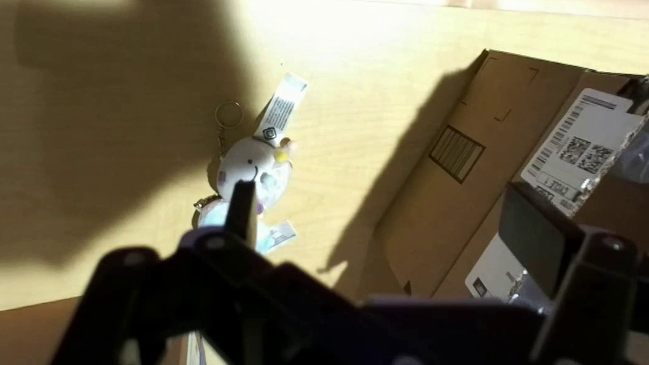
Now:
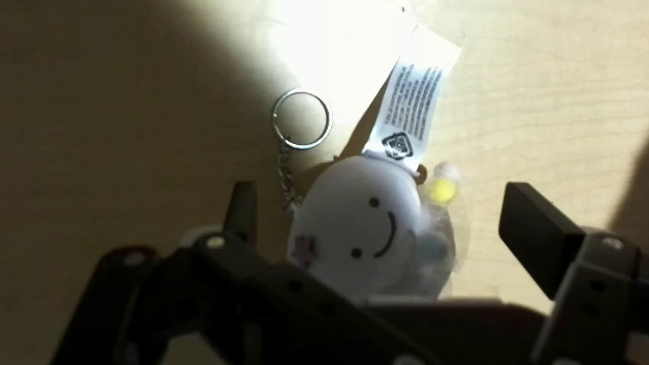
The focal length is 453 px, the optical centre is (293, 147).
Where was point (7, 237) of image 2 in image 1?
[91, 161]
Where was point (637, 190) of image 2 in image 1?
[399, 154]
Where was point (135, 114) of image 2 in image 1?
[149, 109]
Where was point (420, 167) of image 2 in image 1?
[284, 139]
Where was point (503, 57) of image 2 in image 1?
[332, 88]
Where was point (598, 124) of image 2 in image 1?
[380, 122]
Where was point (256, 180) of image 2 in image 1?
[206, 141]
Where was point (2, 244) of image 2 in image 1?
[90, 164]
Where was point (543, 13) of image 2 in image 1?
[354, 67]
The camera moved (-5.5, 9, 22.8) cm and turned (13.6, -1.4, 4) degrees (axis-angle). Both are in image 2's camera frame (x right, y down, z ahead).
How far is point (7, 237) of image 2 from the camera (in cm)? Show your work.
Same point in image 1: (91, 161)
Lens distortion: small
Without the rotation = (91, 161) rotated by (-13.6, 1.4, -4) degrees = (102, 285)
Shift in x = 102 - 7 = 95 px
Pixels from centre = 102 - 293 = -191 px
Depth = (focal length * move right - pixels from centre * move ahead) / shift = (453 * (-5.5) - (-191) * 22.8) / 95 = (-2491.5 - (-4354.8)) / 95 = 1863.3 / 95 = 19.6 cm
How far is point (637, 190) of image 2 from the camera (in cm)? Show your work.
Same point in image 1: (399, 154)
Lens distortion: small
Without the rotation = (399, 154) rotated by (-13.6, 1.4, -4) degrees = (418, 256)
Shift in x = 418 - 637 = -219 px
Pixels from centre = 418 - 293 = 125 px
Depth = (focal length * move right - pixels from centre * move ahead) / shift = (453 * (-5.5) - 125 * 22.8) / (-219) = (-2491.5 - 2850) / (-219) = -5341.5 / (-219) = 24.4 cm
